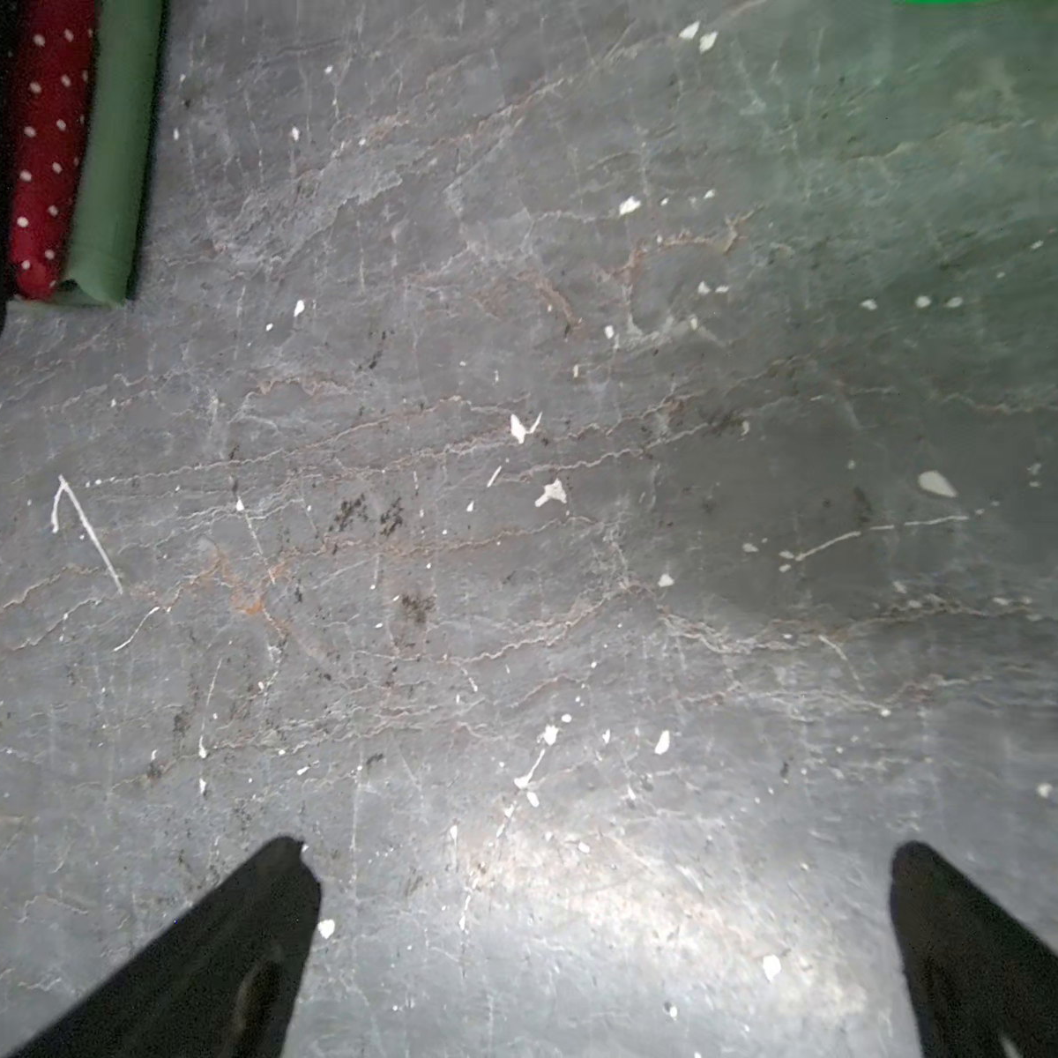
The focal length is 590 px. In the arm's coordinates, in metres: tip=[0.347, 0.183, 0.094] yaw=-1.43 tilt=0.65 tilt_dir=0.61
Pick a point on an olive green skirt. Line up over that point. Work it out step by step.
Olive green skirt: at (115, 147)
Where the gripper would land: (702, 749)
Offset right in the picture ≈ -0.244 m
Offset up in the picture ≈ 0.216 m
Picture right, in the arm's axes = (cos(yaw), sin(yaw)) = (cos(-1.43), sin(-1.43)) = (0.140, -0.990)
Picture up, in the arm's axes = (-sin(yaw), cos(yaw)) = (0.990, 0.140)
Move = offset right × picture right + offset up × picture up = -0.244 × (0.140, -0.990) + 0.216 × (0.990, 0.140) = (0.180, 0.272) m
Goal = tip + move = (0.347, 0.183) + (0.180, 0.272) = (0.527, 0.455) m
Distance to move = √(0.180² + 0.272²) = 0.326 m
Lined up already (within 0.02 m)? 0.326 ≥ 0.02, so no
